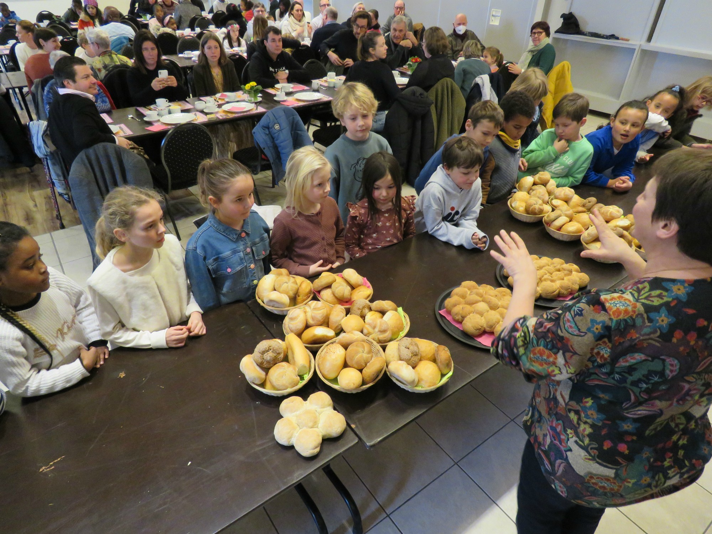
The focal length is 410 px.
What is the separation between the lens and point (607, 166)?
2.63m

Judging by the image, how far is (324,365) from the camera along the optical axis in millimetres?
1188

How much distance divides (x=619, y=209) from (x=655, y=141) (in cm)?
166

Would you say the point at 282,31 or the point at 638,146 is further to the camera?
the point at 282,31

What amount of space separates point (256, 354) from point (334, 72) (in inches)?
199

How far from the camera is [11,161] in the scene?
14.8ft

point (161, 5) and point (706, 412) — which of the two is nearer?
point (706, 412)

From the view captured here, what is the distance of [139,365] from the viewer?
129cm

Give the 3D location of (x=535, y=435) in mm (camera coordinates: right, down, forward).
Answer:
(471, 443, 1074)

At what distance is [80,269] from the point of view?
3.07 metres

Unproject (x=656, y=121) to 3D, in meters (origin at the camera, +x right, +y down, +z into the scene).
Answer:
(2.16, -1.04, 2.94)

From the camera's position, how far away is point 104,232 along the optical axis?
1.43m

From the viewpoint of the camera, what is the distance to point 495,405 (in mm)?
2121

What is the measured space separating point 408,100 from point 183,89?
2.28 metres

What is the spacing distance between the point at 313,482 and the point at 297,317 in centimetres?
87

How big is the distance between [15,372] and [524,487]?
58.4 inches

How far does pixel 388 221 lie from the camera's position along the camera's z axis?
6.79 feet

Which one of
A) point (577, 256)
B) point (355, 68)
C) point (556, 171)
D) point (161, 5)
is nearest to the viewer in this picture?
point (577, 256)

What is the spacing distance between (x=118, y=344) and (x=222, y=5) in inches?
379

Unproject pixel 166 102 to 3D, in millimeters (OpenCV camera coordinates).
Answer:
(-1660, -1441, 3594)

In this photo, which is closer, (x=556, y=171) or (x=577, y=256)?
(x=577, y=256)

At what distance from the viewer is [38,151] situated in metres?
2.99

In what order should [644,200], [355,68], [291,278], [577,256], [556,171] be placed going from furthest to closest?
[355,68] → [556,171] → [577,256] → [291,278] → [644,200]
